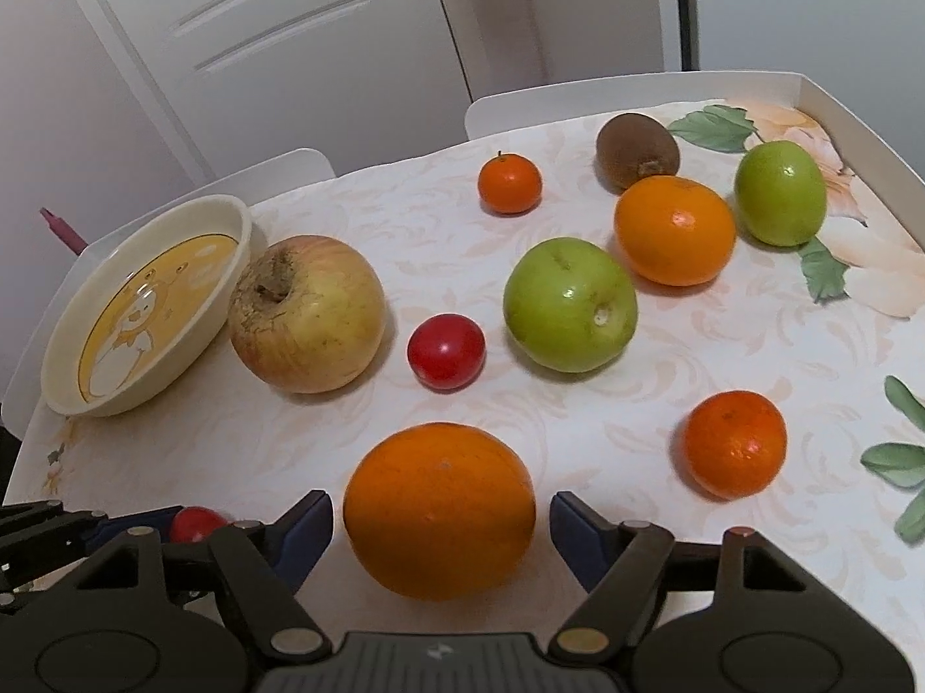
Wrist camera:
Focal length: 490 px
[request] Would the red fruit at (448, 344) make it through a 1 centimetre-wide passage?
[reply] No.
[request] Let me know the depth of the red fruit at (448, 344). A rough figure will do. Say it as you would aloud.
[reply] Twenty centimetres.
[request] If you stretched a string from the red fruit at (448, 344) straight to the kiwi at (636, 147), how long would it be? A rough figure will do. Say it as you would aloud.
[reply] Sixteen centimetres.
[request] Which sits in front relative to the camera, the large yellowish apple at (306, 312) or the kiwi?
[reply] The large yellowish apple.
